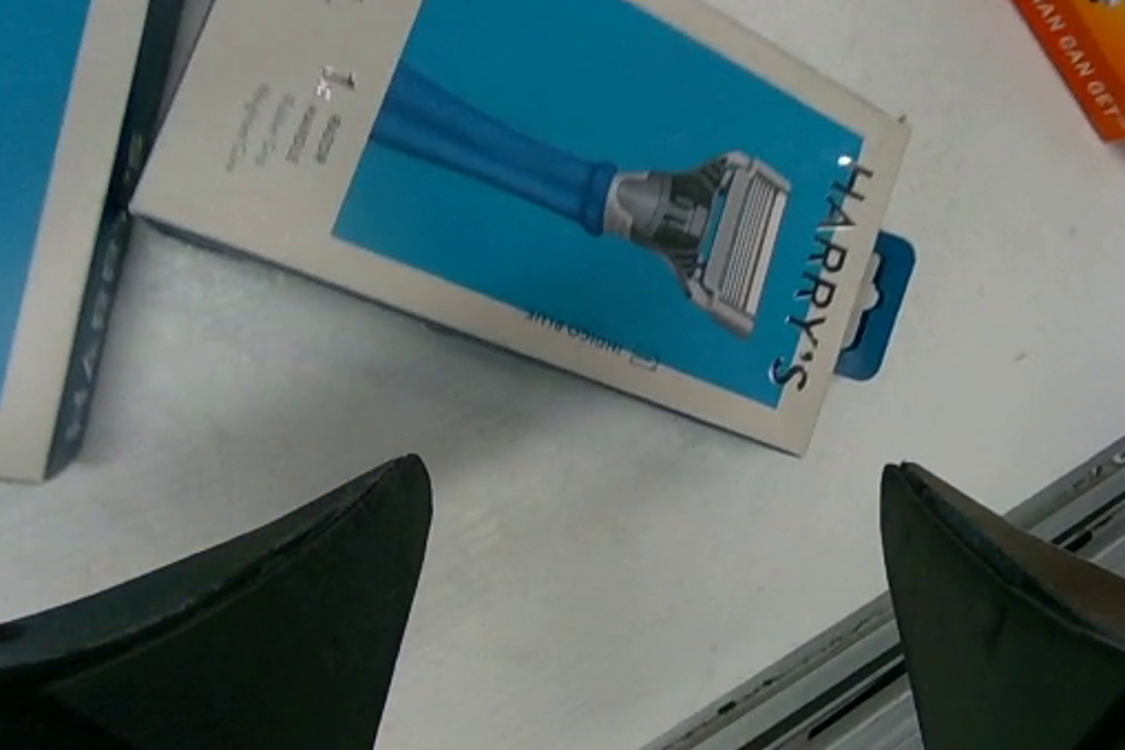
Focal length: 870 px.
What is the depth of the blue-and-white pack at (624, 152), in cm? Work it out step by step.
True size ≈ 18.7 cm
Opposite edges: (215, 5), (874, 242)
Size in pixels = √((874 − 215)² + (242 − 5)²) = 700 px
Depth = focal length × true size ÷ size in pixels = 870 × 18.7 ÷ 700 = 23.2 cm
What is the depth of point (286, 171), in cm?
20.1
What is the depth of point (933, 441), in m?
0.329
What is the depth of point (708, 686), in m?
0.295
